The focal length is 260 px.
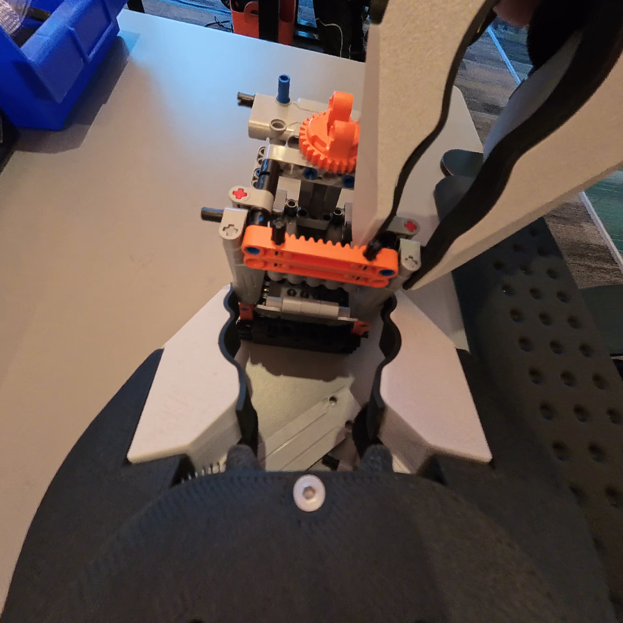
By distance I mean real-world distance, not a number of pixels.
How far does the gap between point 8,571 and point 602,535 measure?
11.00 inches

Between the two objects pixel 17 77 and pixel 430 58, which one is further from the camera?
pixel 17 77

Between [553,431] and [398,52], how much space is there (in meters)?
0.203

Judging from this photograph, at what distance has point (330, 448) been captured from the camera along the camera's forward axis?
14.5 centimetres

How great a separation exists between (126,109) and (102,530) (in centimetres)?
33.3

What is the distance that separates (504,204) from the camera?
0.071 metres

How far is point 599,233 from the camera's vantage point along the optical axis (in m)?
1.501

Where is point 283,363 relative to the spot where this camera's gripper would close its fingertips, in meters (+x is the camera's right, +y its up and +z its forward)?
(-0.018, -0.049, 0.016)

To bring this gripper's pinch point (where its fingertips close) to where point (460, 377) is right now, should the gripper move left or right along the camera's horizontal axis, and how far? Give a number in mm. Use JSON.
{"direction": "right", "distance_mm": 44}

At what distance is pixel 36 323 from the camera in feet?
0.508

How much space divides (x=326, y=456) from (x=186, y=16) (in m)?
2.808

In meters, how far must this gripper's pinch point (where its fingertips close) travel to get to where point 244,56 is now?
0.350

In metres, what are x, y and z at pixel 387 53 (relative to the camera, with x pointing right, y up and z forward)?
(0.017, 0.059, 0.060)

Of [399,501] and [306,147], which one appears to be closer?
[399,501]

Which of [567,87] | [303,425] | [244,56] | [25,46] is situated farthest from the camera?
[244,56]

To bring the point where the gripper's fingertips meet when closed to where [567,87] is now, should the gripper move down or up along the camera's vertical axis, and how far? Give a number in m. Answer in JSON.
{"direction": "up", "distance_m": 0.038}

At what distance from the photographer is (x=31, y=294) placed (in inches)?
6.35

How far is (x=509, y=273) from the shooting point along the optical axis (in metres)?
0.205

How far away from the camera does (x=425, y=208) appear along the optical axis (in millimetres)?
253

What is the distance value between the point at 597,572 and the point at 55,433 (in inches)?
7.92

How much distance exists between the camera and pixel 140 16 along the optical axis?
1.056ft

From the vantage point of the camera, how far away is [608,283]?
4.375 feet

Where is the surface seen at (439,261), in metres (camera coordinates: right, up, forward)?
(0.042, 0.017, 0.087)

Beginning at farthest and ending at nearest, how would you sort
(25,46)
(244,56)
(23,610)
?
(244,56)
(25,46)
(23,610)

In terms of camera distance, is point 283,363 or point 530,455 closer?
point 530,455

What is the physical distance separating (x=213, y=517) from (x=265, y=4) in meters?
1.617

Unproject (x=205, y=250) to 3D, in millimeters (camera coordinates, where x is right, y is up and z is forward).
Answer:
(-79, 45, 194)
